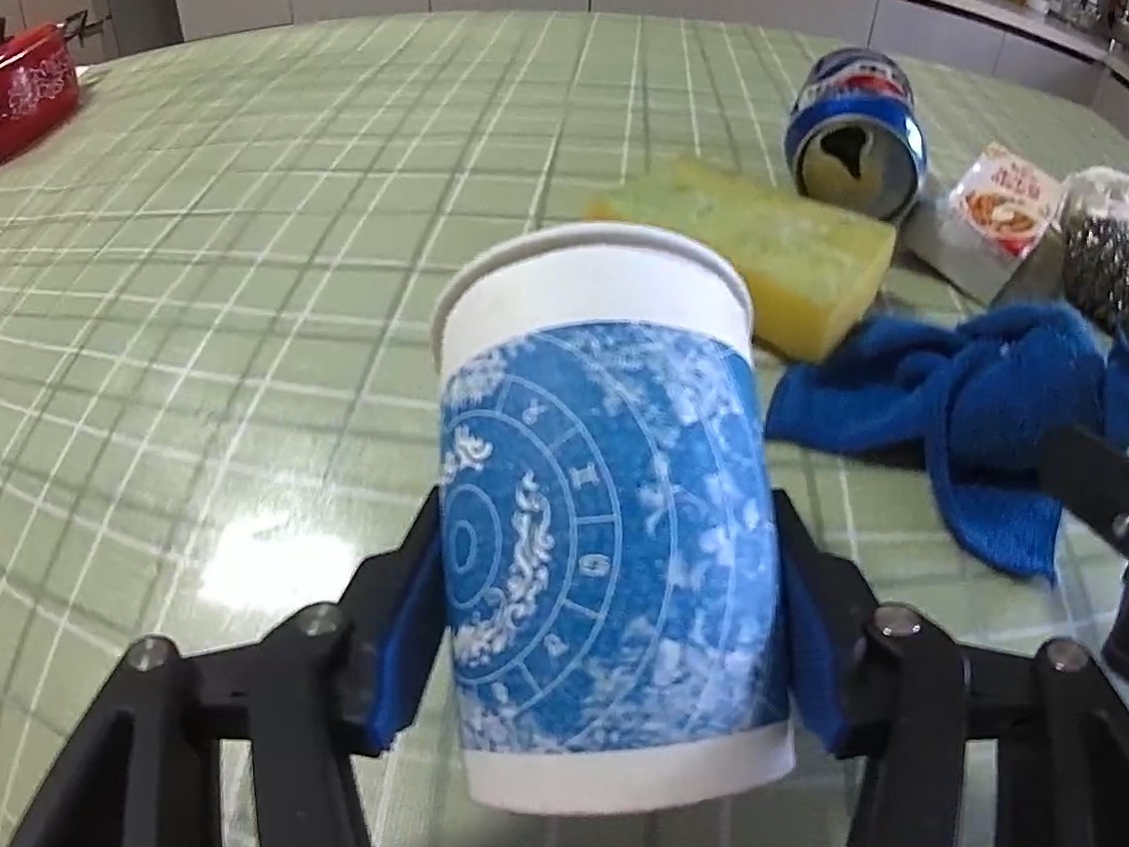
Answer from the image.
the paper cup at (608, 532), width
(in centimetres) Return JSON.
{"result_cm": 4.9}
Who's closer to the camera, the paper cup at (608, 532) or the yellow sponge at (814, 265)? Return JSON.
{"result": "paper cup"}
what is distance between the yellow sponge at (814, 265) and the paper cup at (608, 532)
(in centimetres) Return JSON.
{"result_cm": 13.7}
